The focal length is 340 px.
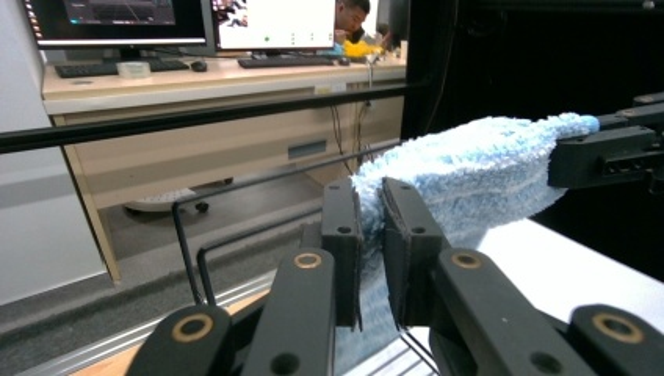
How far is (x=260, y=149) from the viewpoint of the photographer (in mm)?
1494

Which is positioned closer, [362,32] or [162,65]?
[162,65]

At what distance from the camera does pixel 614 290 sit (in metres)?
0.514

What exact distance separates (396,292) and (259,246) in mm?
1536

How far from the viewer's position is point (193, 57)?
5.134ft

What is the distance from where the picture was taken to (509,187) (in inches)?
5.52

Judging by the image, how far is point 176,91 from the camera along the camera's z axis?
1.143m

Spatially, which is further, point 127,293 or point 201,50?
point 201,50

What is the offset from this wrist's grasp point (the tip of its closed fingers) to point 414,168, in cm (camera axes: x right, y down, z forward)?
(1.9, -1.4, 0.5)

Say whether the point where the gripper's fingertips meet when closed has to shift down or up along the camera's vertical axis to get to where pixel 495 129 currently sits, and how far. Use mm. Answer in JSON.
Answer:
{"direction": "up", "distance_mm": 34}

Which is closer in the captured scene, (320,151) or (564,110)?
(564,110)

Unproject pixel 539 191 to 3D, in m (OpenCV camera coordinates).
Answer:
(0.096, 0.002, 0.157)

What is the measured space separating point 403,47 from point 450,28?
0.753 m

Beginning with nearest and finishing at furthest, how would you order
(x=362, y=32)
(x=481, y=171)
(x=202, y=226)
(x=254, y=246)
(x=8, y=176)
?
1. (x=481, y=171)
2. (x=8, y=176)
3. (x=254, y=246)
4. (x=202, y=226)
5. (x=362, y=32)

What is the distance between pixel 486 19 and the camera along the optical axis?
136.2 cm

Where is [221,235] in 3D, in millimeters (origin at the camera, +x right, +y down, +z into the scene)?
(-528, 226, 1617)

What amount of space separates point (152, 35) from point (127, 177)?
0.627 m

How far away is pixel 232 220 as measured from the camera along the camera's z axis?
5.700 feet

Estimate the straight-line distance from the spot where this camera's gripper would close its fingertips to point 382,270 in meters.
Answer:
0.023

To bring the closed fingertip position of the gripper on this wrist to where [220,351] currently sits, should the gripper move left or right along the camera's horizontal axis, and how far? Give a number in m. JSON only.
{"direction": "left", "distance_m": 0.027}

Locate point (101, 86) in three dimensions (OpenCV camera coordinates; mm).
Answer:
(-732, -321, 1066)

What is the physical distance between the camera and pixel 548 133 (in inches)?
5.91

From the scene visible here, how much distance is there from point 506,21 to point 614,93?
1.588 ft

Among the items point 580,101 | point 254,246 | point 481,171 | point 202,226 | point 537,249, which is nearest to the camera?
point 481,171

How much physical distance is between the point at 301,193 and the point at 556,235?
1.505m

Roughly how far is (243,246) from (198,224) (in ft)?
1.021

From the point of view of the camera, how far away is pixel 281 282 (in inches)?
2.49
